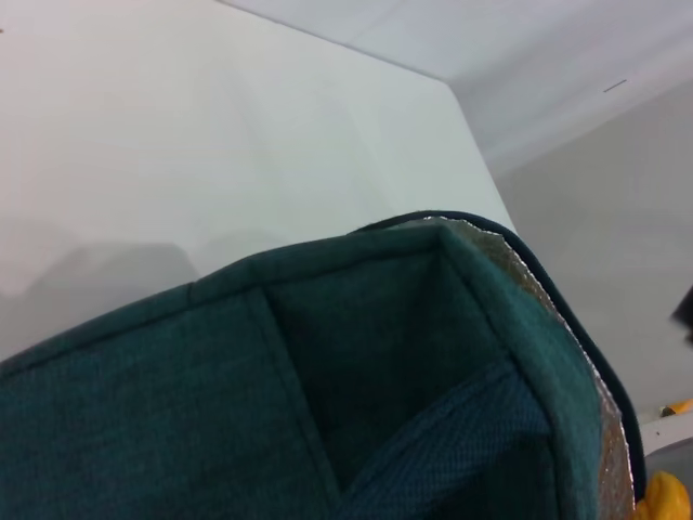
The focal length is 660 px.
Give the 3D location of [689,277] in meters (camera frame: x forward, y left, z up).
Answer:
(1.555, -0.815, -0.033)

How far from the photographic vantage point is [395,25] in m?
0.637

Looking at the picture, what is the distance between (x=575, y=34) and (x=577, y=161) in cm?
77.4

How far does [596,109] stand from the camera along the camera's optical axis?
4.398ft

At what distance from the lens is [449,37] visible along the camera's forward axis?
71.1 centimetres

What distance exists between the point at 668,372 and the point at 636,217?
39.1cm

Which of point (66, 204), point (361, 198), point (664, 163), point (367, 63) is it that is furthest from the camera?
point (664, 163)

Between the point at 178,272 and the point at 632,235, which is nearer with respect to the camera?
the point at 178,272

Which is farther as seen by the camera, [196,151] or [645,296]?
[645,296]

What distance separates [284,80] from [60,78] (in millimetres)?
212

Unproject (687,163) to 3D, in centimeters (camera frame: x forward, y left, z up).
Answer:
(150.2, -78.2, 22.7)

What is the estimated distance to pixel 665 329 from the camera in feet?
5.252

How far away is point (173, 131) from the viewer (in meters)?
0.402

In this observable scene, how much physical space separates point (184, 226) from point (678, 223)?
1.448 metres

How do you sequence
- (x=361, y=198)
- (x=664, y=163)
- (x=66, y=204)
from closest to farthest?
(x=66, y=204) → (x=361, y=198) → (x=664, y=163)

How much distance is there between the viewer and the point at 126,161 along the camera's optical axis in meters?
0.363

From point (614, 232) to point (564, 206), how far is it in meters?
0.129

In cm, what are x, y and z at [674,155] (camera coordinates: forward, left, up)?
(150.8, -75.6, 24.5)

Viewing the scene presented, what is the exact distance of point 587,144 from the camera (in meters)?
1.564

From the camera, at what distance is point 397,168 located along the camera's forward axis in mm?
636

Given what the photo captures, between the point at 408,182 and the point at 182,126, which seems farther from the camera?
the point at 408,182

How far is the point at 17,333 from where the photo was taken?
27.7cm

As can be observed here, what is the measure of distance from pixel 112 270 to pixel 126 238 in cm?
2.2
